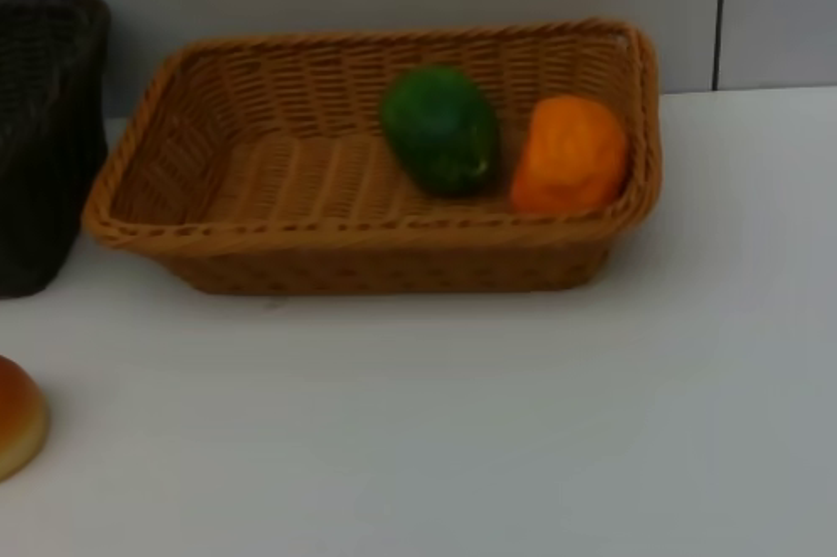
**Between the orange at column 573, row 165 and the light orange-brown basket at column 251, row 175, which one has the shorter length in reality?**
orange

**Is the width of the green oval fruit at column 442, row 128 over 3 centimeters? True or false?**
True

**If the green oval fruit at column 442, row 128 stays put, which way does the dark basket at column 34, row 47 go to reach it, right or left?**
right

